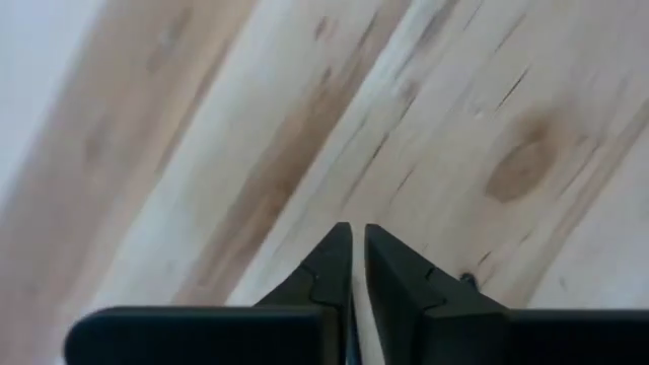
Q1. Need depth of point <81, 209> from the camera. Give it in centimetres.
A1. 11.6

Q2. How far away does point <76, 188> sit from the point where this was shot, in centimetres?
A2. 11.5

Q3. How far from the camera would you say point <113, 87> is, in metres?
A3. 0.111

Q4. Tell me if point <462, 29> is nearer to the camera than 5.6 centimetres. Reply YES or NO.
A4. NO

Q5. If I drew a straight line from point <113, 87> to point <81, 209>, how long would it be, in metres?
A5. 0.045

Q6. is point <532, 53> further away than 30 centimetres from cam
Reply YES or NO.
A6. NO

